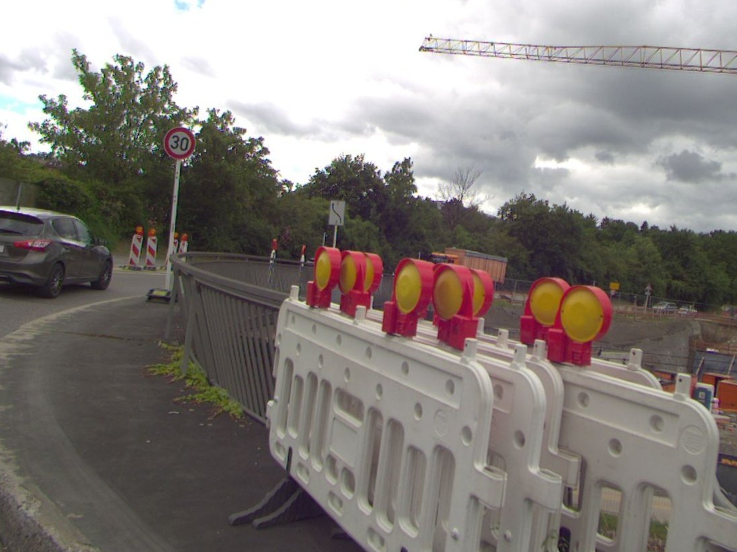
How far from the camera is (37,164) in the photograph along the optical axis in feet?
114

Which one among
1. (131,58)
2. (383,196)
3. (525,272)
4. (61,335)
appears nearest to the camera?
(61,335)

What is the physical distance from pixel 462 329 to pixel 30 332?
700 centimetres

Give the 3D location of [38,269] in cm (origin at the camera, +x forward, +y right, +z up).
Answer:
(1192, -553, 12)

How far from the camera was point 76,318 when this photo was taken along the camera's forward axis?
954cm

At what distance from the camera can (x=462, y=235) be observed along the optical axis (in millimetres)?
68347

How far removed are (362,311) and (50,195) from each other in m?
32.9

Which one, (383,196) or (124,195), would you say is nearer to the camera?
(124,195)

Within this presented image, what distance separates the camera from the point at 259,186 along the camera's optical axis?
163 ft

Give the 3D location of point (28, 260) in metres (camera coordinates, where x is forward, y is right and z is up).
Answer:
(11.75, -5.61, 0.26)

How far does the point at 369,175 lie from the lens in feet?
205

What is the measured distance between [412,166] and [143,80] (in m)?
35.6

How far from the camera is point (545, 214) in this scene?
254ft

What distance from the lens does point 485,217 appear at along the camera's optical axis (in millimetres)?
73101

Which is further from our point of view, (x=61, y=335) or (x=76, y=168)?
(x=76, y=168)

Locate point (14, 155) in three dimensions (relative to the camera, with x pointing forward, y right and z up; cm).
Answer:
(3115, -1552, 516)

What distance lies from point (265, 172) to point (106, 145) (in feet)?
47.2

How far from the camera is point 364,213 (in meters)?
62.8

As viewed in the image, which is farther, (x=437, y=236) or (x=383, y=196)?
(x=437, y=236)

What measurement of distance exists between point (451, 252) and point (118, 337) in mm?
53832

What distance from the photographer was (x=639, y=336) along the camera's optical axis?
5695 centimetres

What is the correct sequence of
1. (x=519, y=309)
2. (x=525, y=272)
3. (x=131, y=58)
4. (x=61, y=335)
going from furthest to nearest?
(x=525, y=272) > (x=519, y=309) > (x=131, y=58) > (x=61, y=335)

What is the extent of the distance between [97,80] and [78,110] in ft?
8.31
